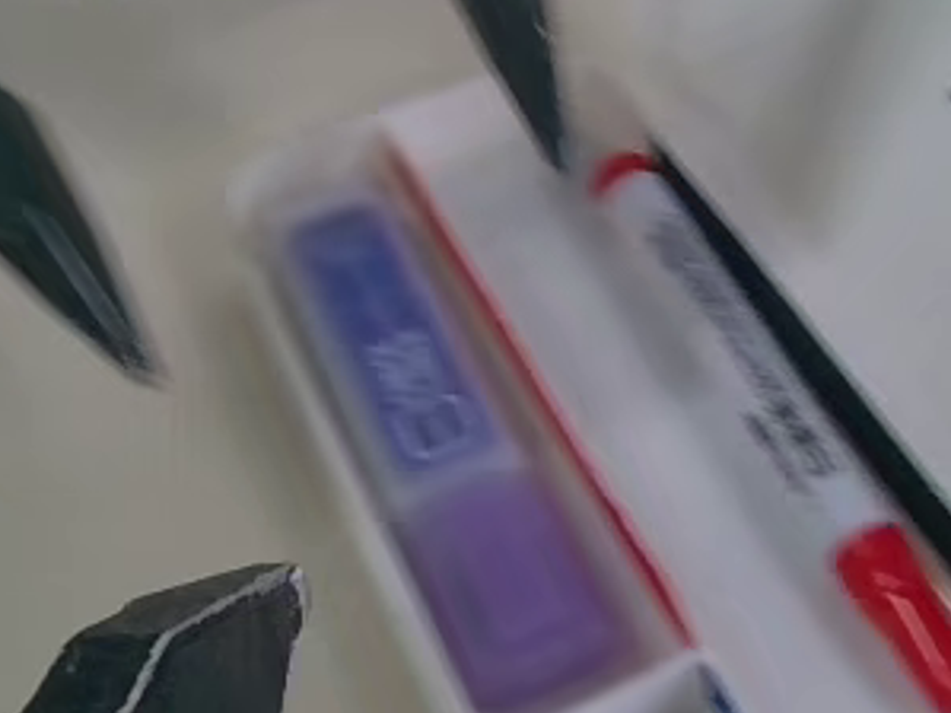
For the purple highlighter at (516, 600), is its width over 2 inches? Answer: nope
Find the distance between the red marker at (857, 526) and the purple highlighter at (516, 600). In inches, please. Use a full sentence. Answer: The distance of the red marker at (857, 526) from the purple highlighter at (516, 600) is about 2.2 inches.
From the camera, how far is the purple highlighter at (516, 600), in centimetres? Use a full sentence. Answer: The z-distance from the camera to the purple highlighter at (516, 600) is 19.6 centimetres.
